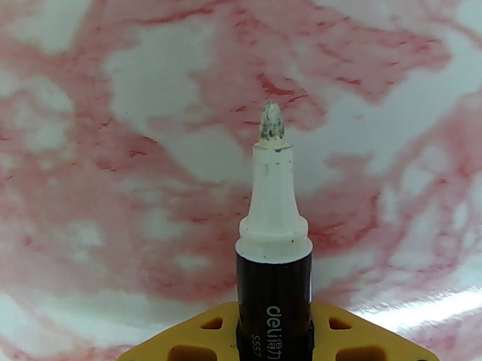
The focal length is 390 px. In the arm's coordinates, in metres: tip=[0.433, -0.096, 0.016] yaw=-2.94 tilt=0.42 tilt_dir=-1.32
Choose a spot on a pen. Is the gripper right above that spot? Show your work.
Pen: pixel (274, 246)
Where the gripper would land: (255, 293)
Error right in the image ≈ 0.004 m
Error up in the image ≈ 0.027 m
Image right, in the arm's axes = (cos(yaw), sin(yaw)) = (cos(-2.94), sin(-2.94)) = (-0.980, -0.200)
Image up, in the arm's axes = (-sin(yaw), cos(yaw)) = (0.200, -0.980)
Move = error right × image right + error up × image up = 0.004 × (-0.980, -0.200) + 0.027 × (0.200, -0.980) = (0.001, -0.027) m
Target = tip + move = (0.433, -0.096) + (0.001, -0.027) = (0.434, -0.123) m
Distance to move = √(0.001² + (-0.027)²) = 0.027 m
Lined up (within 0.02 m)? 0.027 ≥ 0.02, so no
